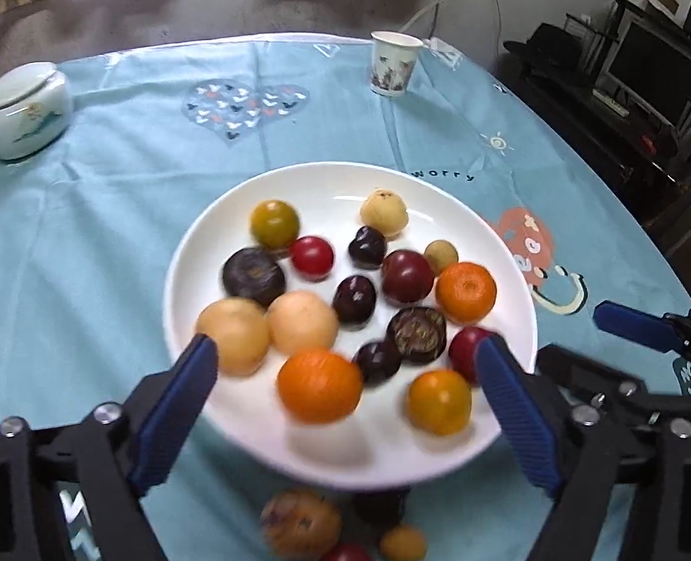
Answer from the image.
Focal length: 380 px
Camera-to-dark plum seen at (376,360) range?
8.5 inches
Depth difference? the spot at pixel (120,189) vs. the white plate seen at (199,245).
2.2 inches
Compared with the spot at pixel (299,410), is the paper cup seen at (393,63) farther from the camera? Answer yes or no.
yes
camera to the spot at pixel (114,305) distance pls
9.4 inches
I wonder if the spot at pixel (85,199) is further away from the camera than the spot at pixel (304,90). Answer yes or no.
no
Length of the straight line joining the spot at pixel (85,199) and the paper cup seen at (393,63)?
16.2 inches
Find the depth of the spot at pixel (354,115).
17.2 inches
